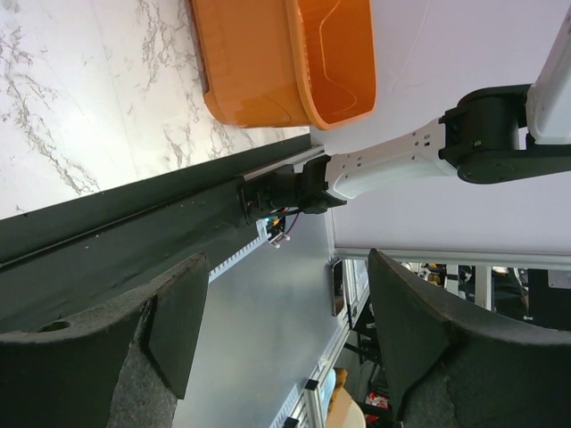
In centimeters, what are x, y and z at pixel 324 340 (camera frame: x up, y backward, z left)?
(-32.5, -90.9, -8.7)

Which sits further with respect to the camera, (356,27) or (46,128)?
(356,27)

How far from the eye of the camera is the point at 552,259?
0.749 meters

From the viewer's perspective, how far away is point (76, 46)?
33.5 centimetres

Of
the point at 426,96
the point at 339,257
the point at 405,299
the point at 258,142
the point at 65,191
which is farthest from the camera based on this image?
the point at 339,257

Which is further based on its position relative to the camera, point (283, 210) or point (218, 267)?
point (283, 210)

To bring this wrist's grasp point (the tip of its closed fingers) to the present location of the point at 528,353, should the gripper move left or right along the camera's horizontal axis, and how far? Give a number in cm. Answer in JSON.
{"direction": "right", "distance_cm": 3.5}

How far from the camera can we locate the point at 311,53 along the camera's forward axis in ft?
2.461

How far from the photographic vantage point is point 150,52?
414mm

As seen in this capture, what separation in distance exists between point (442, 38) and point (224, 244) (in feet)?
2.045

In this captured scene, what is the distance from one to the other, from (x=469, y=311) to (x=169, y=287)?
8.0 centimetres

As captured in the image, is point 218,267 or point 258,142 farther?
point 258,142

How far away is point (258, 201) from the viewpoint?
1.935 feet

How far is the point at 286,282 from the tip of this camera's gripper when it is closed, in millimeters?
585

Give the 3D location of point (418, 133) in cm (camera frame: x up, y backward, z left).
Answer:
(10.3, -43.5, -16.0)

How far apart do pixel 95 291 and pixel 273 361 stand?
0.414m

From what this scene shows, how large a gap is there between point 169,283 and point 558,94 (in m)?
0.344

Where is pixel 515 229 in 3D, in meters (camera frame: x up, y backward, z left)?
(-0.032, -0.777, -0.504)

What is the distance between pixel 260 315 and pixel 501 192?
58.6cm

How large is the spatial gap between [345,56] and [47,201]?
621mm

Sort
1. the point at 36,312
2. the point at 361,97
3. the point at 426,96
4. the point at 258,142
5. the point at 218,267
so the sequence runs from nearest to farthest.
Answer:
the point at 36,312
the point at 218,267
the point at 258,142
the point at 361,97
the point at 426,96

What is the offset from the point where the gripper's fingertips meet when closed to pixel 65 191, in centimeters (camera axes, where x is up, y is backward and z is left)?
(4.1, -17.8, 21.1)

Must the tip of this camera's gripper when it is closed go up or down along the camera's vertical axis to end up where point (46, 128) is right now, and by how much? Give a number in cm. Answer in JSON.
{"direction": "up", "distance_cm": 9.7}

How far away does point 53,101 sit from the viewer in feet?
1.041

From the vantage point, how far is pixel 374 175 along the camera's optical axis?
480 mm

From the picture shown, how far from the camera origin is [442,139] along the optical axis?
1.328ft

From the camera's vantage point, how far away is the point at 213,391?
51.1cm
